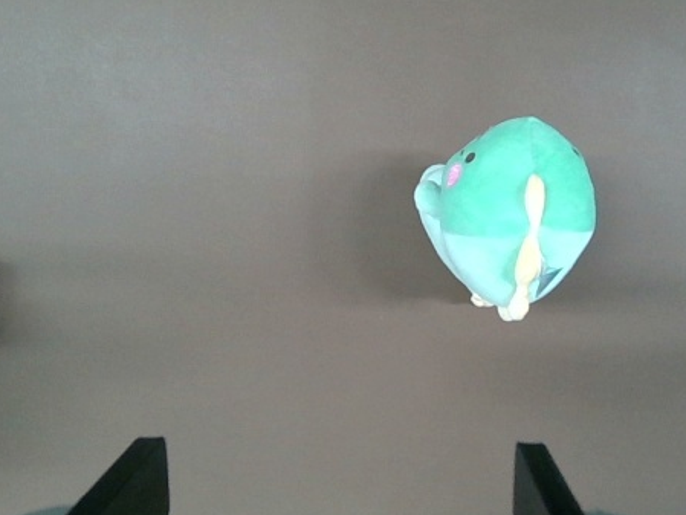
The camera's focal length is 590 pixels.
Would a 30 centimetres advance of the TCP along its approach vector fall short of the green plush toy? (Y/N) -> N
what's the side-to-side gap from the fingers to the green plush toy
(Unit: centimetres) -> I'd say 8.9 centimetres to the right.
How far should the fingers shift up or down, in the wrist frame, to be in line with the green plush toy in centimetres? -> Nudge it 5.6 centimetres up.
